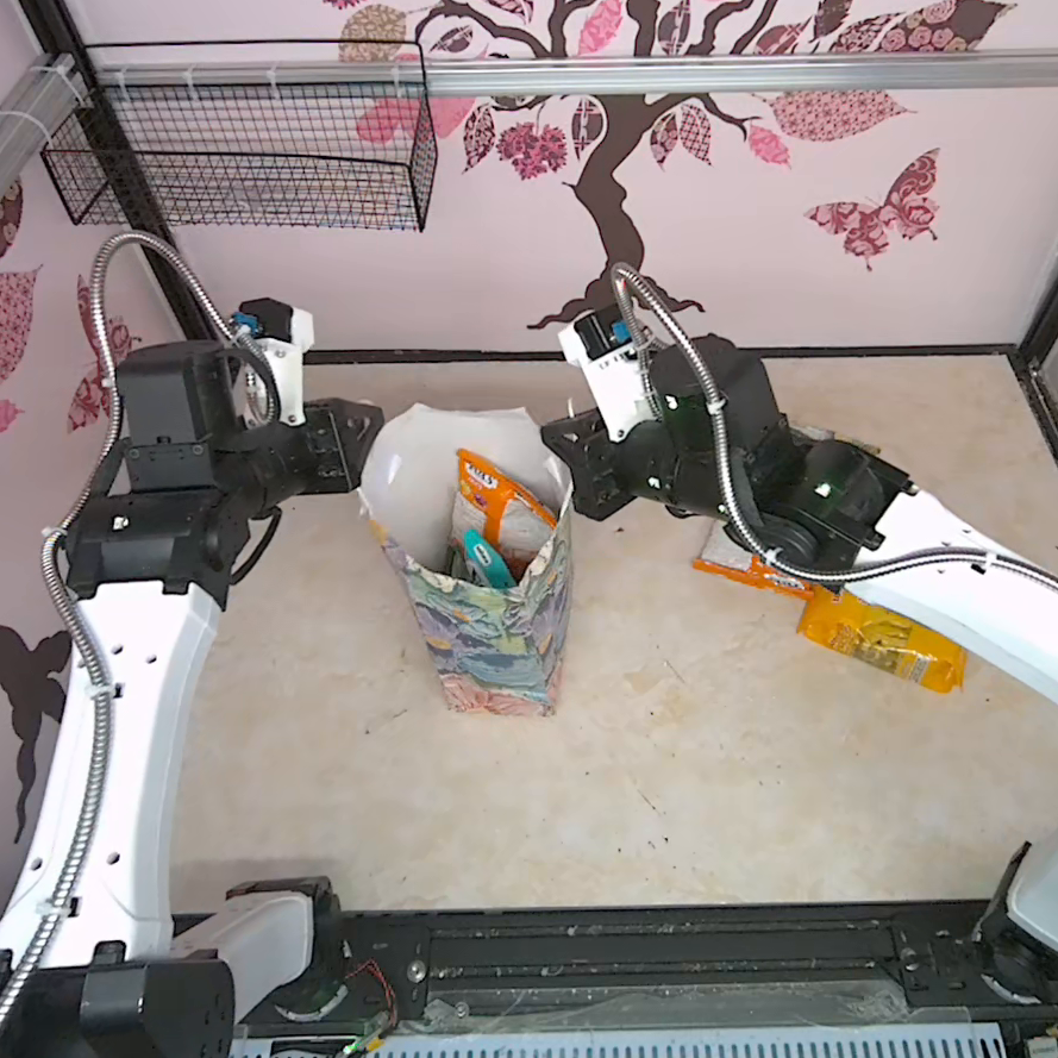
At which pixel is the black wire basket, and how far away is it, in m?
(320, 161), 0.819 m
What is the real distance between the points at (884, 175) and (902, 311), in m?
0.23
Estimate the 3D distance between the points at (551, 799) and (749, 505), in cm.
46.2
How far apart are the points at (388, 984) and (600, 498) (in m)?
0.48
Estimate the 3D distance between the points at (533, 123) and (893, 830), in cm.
85.1
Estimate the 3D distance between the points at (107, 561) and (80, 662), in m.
0.06
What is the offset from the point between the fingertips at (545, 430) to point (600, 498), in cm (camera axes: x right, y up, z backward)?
4.4, -4.9, 8.5
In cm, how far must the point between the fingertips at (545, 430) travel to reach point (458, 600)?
15.8
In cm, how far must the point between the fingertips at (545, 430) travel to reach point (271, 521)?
22.2
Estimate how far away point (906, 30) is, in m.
0.93
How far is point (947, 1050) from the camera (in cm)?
72.1
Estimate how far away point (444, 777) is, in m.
0.87
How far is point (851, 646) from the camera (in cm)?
91.9
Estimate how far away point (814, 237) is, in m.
1.15
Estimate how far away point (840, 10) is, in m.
0.92
